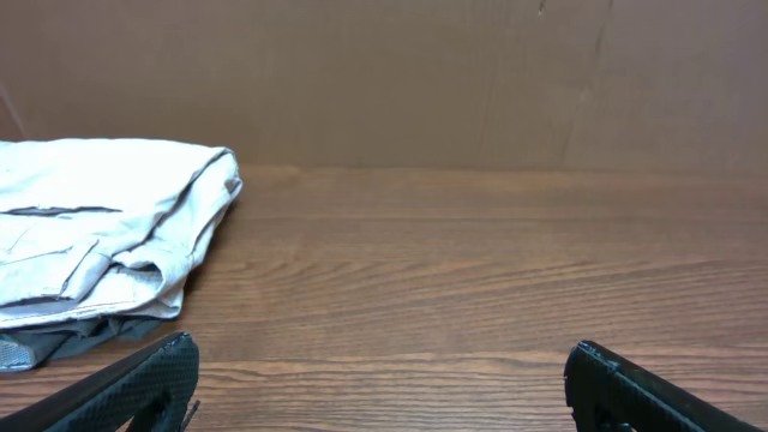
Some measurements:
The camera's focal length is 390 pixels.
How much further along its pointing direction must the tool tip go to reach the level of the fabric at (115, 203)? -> Roughly 0.25 m.
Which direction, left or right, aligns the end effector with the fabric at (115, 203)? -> Left.
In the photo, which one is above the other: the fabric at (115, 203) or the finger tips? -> The fabric at (115, 203).
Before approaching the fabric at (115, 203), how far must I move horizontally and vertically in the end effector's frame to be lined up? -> Left: 0.25 m; down: 0.07 m.
